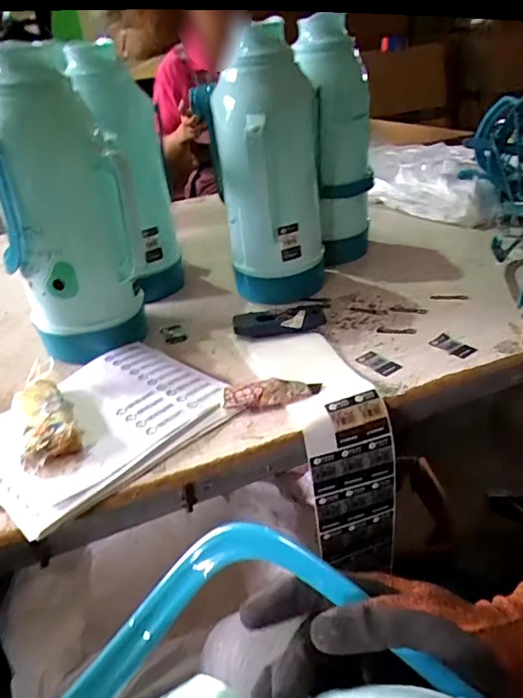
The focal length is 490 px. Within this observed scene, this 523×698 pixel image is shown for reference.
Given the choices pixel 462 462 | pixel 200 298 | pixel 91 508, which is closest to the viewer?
pixel 91 508

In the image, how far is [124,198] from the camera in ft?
2.06

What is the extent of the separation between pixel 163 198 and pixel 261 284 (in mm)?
222

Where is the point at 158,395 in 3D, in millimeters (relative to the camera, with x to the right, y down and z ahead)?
(-123, 56, 594)

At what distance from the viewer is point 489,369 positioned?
619mm

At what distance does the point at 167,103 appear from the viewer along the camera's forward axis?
70.47 inches

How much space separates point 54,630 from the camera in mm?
527

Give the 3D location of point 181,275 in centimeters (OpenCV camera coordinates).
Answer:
(-14.8, -13.5, 90.8)

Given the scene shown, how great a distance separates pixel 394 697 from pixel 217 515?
0.52 m

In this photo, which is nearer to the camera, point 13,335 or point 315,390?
point 315,390

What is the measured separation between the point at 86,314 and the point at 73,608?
36.1 cm

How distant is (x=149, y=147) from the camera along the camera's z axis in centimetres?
76.8

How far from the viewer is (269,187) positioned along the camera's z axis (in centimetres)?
71.6

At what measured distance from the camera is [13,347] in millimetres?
762

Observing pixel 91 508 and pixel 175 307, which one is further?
pixel 175 307

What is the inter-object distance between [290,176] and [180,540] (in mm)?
601

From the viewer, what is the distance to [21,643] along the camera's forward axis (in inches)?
19.97

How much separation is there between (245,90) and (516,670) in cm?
71.4

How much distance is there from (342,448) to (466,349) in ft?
0.75

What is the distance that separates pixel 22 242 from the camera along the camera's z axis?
0.62m

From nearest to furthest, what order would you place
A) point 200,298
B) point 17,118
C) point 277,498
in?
point 17,118 → point 277,498 → point 200,298

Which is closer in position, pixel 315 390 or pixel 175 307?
pixel 315 390

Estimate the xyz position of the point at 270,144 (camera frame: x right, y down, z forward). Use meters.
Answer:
(0.014, -0.310, 0.752)
